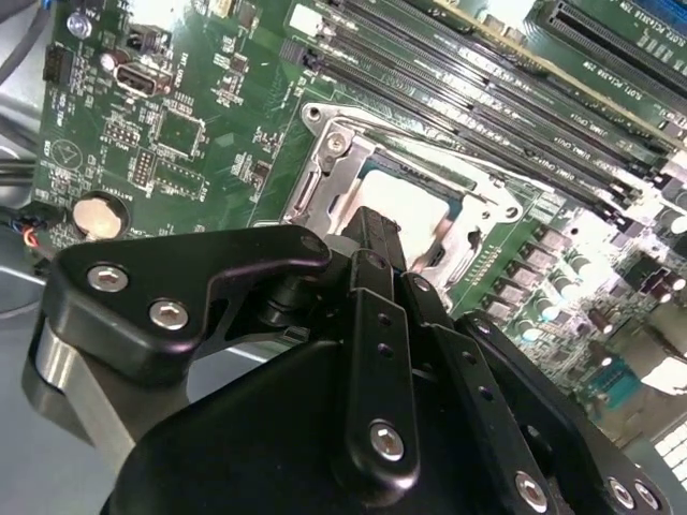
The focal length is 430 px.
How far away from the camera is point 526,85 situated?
160mm

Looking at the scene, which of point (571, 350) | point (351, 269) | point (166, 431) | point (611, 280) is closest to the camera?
point (166, 431)

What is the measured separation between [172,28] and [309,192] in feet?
0.26

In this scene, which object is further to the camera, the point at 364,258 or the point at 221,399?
the point at 364,258

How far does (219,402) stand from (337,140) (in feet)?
0.41

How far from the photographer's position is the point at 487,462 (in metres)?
0.07

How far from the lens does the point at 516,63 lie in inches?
6.15

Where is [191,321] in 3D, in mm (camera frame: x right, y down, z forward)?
(-25, 11, 70)

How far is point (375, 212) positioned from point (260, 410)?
0.344ft

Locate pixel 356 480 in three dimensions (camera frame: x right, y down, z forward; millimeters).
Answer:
(2, 31, 59)

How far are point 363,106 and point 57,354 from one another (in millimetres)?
133

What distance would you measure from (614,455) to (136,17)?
0.633ft

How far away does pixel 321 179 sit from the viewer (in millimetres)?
175

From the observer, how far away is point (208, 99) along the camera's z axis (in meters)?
0.16

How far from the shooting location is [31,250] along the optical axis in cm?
19.6

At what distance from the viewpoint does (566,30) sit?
0.14 metres

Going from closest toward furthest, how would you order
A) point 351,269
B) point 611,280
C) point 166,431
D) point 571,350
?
point 166,431 < point 351,269 < point 611,280 < point 571,350

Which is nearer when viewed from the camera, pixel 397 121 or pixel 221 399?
pixel 221 399

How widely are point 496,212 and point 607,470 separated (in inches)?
4.72

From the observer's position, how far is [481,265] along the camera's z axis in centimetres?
20.1

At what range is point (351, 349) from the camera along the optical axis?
8.0 cm

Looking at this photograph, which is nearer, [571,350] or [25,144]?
[25,144]

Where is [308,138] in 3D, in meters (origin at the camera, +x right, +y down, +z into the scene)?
(-0.014, -0.047, 0.172)
